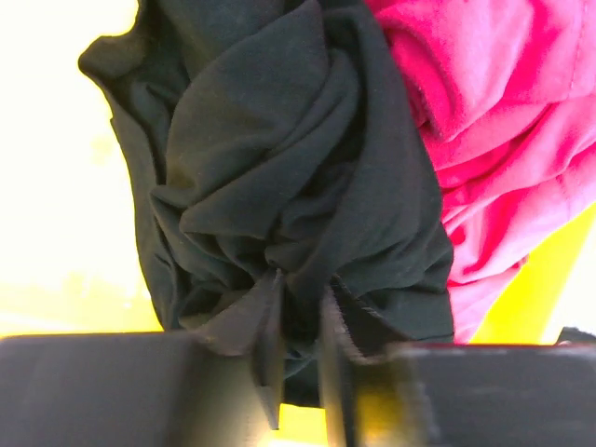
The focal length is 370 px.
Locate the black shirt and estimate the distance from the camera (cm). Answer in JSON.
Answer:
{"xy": [271, 158], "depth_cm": 11.6}

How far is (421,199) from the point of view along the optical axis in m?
0.130

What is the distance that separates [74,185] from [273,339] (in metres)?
0.177

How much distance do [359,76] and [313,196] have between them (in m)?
0.042

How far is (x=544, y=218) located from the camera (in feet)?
0.579

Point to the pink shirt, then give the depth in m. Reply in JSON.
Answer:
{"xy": [503, 122], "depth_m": 0.145}

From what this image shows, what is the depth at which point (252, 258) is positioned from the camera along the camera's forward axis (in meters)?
0.133

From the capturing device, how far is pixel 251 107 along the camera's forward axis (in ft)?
0.375

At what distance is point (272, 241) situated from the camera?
127mm

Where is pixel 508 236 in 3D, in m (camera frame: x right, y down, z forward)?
(0.103, 0.003, 0.184)

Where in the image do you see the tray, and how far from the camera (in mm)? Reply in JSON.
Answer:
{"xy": [526, 308], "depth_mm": 234}

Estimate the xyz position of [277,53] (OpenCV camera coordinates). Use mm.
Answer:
(-9, -54, 111)

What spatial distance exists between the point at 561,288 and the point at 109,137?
0.919ft

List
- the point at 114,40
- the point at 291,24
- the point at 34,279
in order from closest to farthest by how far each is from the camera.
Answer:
the point at 291,24
the point at 114,40
the point at 34,279

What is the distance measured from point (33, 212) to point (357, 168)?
190 mm

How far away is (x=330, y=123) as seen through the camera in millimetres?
115

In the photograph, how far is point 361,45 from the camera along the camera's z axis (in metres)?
0.116

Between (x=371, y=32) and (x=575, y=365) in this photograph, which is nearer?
(x=575, y=365)

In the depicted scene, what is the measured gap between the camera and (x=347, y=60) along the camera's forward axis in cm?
11.7

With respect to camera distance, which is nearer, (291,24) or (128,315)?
(291,24)
